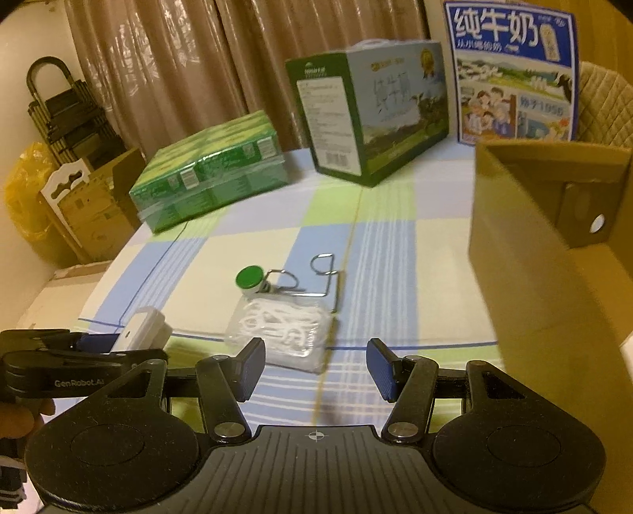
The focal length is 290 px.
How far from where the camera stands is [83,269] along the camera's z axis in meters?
1.052

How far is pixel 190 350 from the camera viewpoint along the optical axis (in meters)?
0.276

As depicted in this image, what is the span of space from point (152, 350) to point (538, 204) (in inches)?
14.25

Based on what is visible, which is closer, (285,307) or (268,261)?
(285,307)

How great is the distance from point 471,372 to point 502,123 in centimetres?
49.1

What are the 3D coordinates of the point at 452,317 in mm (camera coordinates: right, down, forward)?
(119, 38, 237)

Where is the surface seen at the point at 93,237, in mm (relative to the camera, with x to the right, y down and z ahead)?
(-960, -155, 1006)

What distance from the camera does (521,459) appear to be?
0.131 feet

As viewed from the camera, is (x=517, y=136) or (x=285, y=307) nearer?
(x=285, y=307)

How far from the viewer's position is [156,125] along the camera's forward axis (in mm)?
1357

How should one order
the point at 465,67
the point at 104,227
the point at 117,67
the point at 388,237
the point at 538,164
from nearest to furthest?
the point at 538,164
the point at 388,237
the point at 465,67
the point at 104,227
the point at 117,67

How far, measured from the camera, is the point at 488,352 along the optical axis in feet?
0.670

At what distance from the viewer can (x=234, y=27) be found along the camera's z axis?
0.909 metres

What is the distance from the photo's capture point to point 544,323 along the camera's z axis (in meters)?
0.121

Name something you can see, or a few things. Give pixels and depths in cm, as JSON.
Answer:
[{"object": "open cardboard box", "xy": [554, 237], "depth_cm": 10.4}]

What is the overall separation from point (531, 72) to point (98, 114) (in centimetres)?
210.7

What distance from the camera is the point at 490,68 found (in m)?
0.327

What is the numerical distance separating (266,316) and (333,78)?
30.3cm
